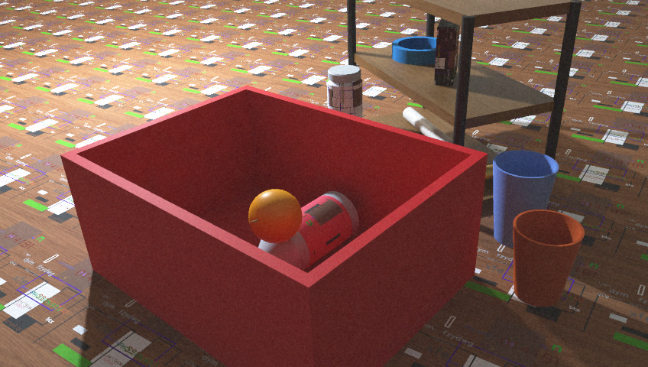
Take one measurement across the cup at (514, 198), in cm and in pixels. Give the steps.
Physical span ~ 6.7 cm
Endpoints: (494, 198), (549, 198)
Span in the image = 549 - 494 = 55 px
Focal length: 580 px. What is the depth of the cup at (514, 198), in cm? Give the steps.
Depth = focal length * physical span / span in the image = 580 * 6.7 / 55 = 70.7 cm
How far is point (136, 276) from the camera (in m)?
0.685
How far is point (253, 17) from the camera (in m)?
2.025
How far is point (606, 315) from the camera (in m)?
0.663
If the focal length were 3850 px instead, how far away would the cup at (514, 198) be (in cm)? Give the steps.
Depth = focal length * physical span / span in the image = 3850 * 6.7 / 55 = 469.0 cm
